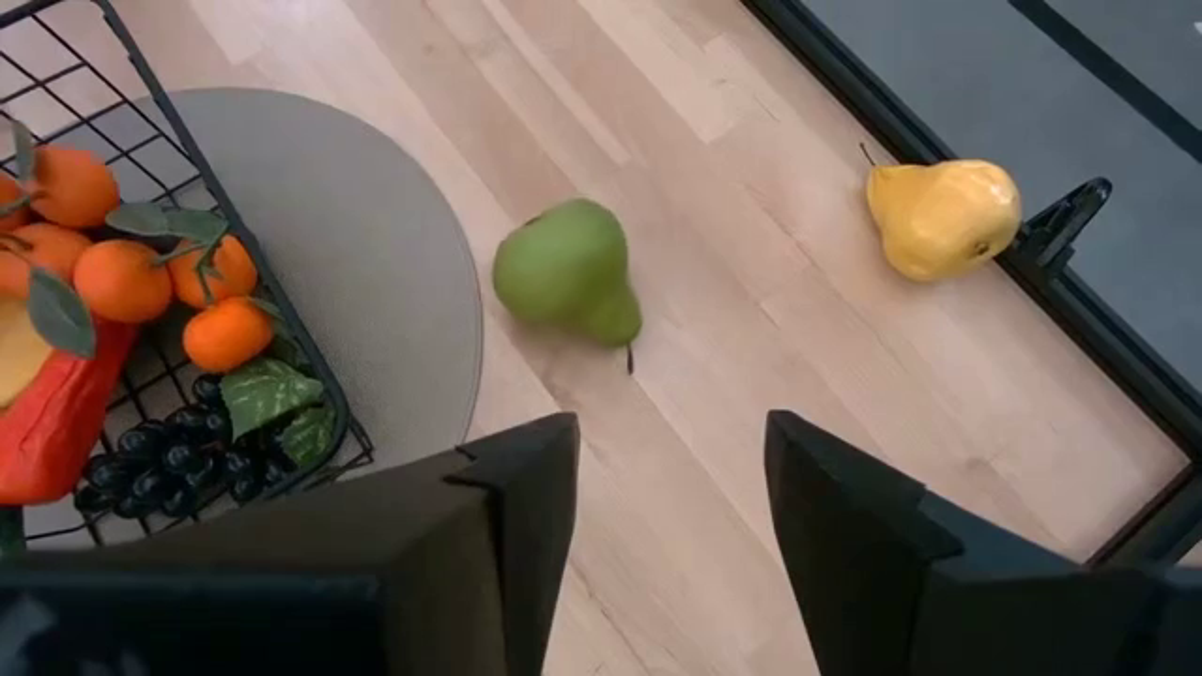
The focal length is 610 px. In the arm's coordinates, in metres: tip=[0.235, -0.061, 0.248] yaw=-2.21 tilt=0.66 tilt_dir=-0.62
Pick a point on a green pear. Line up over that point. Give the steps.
Green pear: at (568, 275)
Spot straight below the gripper: (628, 500)
Offset right in the image ≈ -0.034 m
Offset up in the image ≈ 0.119 m
Image right, in the arm's axes = (cos(yaw), sin(yaw)) = (cos(-2.21), sin(-2.21)) = (-0.597, -0.803)
Image up, in the arm's axes = (-sin(yaw), cos(yaw)) = (0.803, -0.597)
Move = offset right × image right + offset up × image up = -0.034 × (-0.597, -0.803) + 0.119 × (0.803, -0.597) = (0.116, -0.044) m
New position = tip + move = (0.235, -0.061) + (0.116, -0.044) = (0.351, -0.105) m
Distance to move = √(0.116² + (-0.044)²) = 0.124 m
Lined up to begin with (within 0.02 m)? 0.124 ≥ 0.02, so no
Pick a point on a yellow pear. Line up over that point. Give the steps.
Yellow pear: at (943, 216)
Spot straight below the gripper: (628, 500)
Offset right in the image ≈ 0.185 m
Offset up in the image ≈ 0.157 m
Image right, in the arm's axes = (cos(yaw), sin(yaw)) = (cos(-2.21), sin(-2.21)) = (-0.597, -0.803)
Image up, in the arm's axes = (-sin(yaw), cos(yaw)) = (0.803, -0.597)
Move = offset right × image right + offset up × image up = 0.185 × (-0.597, -0.803) + 0.157 × (0.803, -0.597) = (0.016, -0.242) m
New position = tip + move = (0.235, -0.061) + (0.016, -0.242) = (0.251, -0.303) m
Distance to move = √(0.016² + (-0.242)²) = 0.243 m
Lined up to begin with (within 0.02 m)? 0.243 ≥ 0.02, so no
